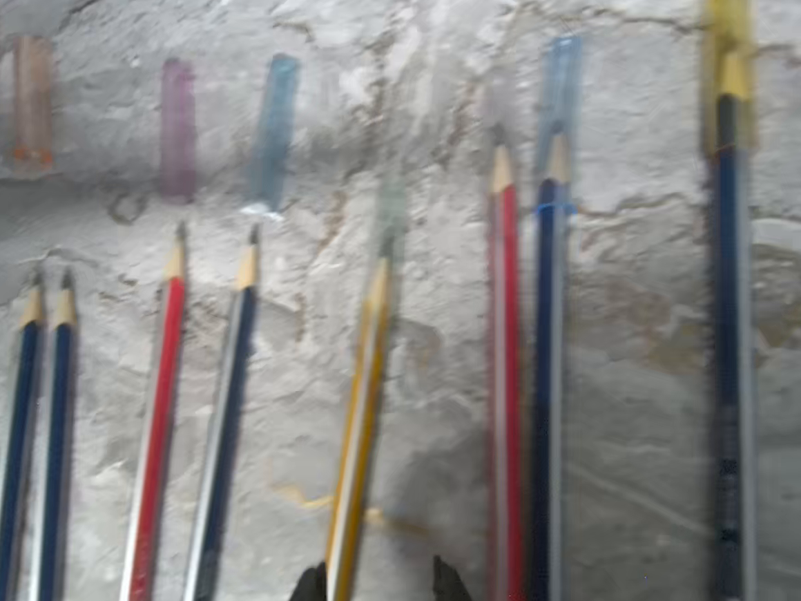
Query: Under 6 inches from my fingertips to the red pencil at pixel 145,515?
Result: Yes.
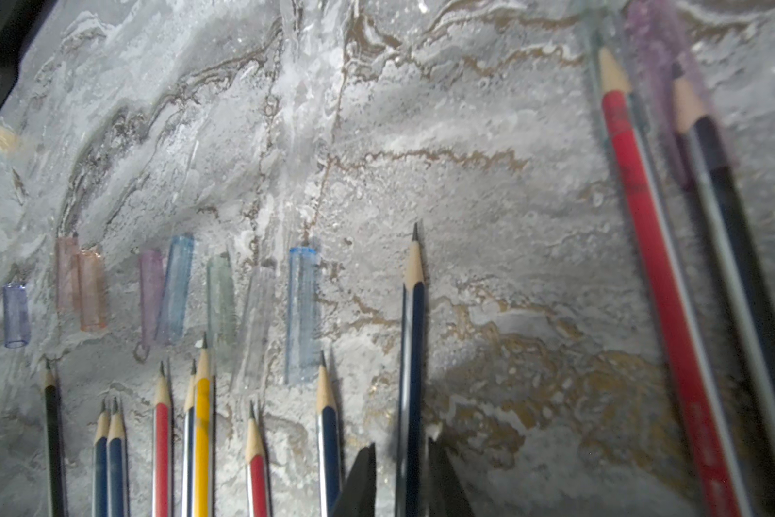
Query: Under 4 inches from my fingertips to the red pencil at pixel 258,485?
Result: Yes.
